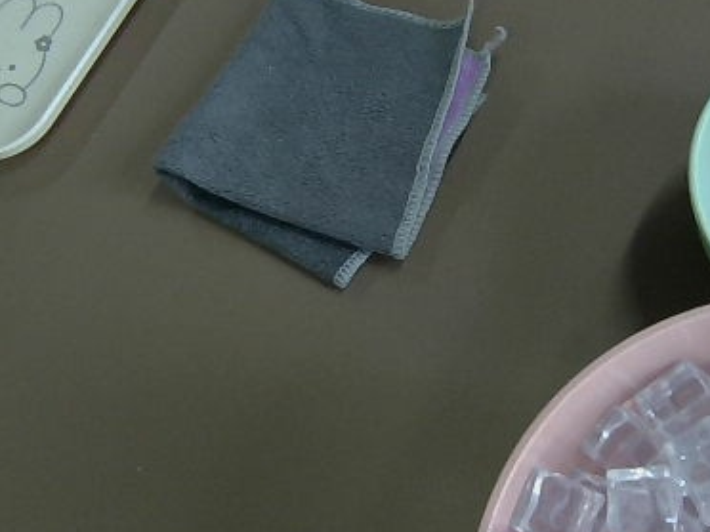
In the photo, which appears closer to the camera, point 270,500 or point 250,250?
point 270,500

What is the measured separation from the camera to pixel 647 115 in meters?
0.395

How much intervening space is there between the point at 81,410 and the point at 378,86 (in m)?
0.202

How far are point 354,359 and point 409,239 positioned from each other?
5.9 centimetres

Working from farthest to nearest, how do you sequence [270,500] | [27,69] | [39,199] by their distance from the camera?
[27,69]
[39,199]
[270,500]

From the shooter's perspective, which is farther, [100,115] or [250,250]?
[100,115]

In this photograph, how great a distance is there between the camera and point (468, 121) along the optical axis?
0.403 metres

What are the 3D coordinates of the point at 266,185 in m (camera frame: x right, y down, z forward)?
(-0.041, -0.037, 0.412)

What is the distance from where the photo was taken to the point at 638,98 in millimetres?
399

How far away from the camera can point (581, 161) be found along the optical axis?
394mm

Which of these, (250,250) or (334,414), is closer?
(334,414)

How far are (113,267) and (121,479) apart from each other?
10.1 centimetres

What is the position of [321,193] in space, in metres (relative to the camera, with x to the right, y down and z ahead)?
(-0.015, -0.033, 0.406)

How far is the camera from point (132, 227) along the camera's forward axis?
1.421 ft

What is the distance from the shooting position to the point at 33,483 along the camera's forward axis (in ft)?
1.293

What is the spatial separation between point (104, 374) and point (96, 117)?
0.139 meters

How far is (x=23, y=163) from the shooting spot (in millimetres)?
463

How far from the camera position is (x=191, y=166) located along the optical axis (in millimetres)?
414

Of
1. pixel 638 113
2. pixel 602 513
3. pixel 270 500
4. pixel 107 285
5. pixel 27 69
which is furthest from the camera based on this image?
pixel 27 69

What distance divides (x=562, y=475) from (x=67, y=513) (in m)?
0.224

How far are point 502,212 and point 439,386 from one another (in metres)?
0.084

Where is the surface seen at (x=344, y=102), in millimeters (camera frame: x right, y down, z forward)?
(-5, -78, 423)

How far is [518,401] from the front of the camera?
359 mm
